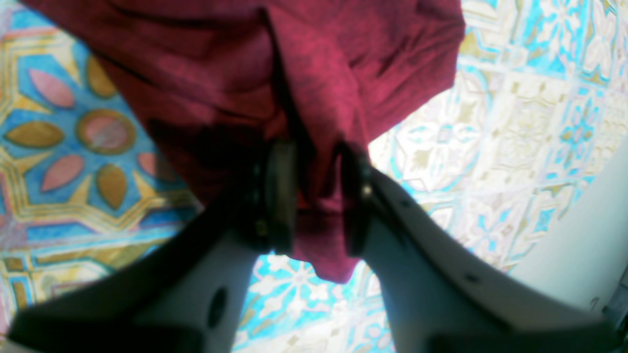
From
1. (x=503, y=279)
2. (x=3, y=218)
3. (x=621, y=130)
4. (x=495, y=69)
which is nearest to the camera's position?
(x=503, y=279)

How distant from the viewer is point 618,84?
25.6 cm

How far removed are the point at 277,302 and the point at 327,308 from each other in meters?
0.039

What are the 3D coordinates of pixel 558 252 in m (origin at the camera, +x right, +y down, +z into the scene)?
(0.308, 0.095, 0.334)

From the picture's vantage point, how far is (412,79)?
0.132m

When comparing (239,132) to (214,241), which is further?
(239,132)

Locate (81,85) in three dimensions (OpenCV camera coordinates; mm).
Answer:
(-80, -32, 92)

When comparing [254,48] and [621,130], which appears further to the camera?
[621,130]

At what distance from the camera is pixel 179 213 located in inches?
4.75

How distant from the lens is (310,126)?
11.0 centimetres

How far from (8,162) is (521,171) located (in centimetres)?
31.7

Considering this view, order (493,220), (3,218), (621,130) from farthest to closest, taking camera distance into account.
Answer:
(621,130)
(493,220)
(3,218)

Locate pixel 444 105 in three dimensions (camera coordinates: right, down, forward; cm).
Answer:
(8.0, -4.4, 16.5)

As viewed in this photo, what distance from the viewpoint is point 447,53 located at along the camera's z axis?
134mm

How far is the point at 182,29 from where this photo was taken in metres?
0.091

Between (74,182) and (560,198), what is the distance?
1.298ft

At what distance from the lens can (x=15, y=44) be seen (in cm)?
8.2

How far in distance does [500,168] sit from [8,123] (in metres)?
0.280

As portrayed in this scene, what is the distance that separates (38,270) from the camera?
105 mm

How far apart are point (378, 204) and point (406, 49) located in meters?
0.088

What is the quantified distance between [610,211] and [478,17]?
1.381 ft

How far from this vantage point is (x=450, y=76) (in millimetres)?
139

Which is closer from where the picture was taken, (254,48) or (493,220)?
(254,48)
